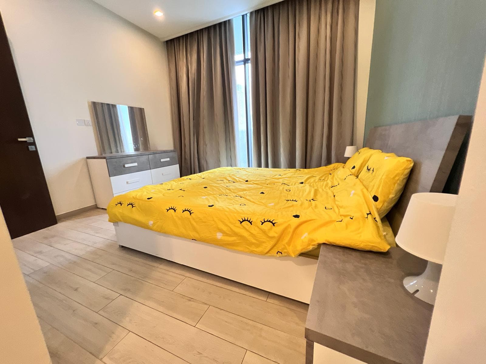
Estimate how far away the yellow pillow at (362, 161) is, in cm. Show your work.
Opposite edges: (378, 149), (354, 175)
Real size ≈ 29.5 cm
Apparent size = √((378 - 354)² + (175 - 149)²) = 35 px
Focal length ≈ 200 px
Depth = focal length · real size / apparent size = 200 · 29.5 / 35 = 168.6 cm
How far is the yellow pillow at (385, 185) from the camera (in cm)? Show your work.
Opposite edges: (412, 160), (379, 218)
Real size ≈ 35.8 cm
Apparent size = √((412 - 379)² + (218 - 160)²) = 67 px
Depth = focal length · real size / apparent size = 200 · 35.8 / 67 = 106.9 cm
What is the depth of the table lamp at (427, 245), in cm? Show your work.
Opposite edges: (441, 192), (417, 298)
Real size ≈ 31.7 cm
Apparent size = √((441 - 417)² + (298 - 192)²) = 109 px
Depth = focal length · real size / apparent size = 200 · 31.7 / 109 = 58.2 cm
